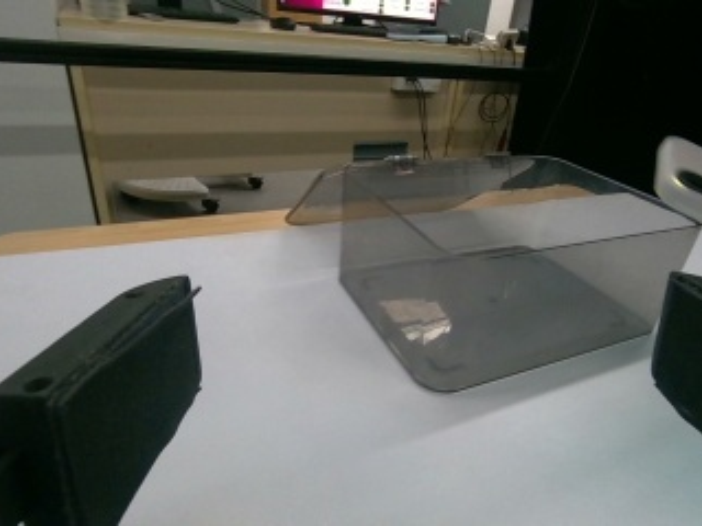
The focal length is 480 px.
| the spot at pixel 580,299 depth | 0.304 m |
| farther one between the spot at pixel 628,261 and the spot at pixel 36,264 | the spot at pixel 36,264 |
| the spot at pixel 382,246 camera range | 0.317 m |
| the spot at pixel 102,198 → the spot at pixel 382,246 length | 1.291 m |
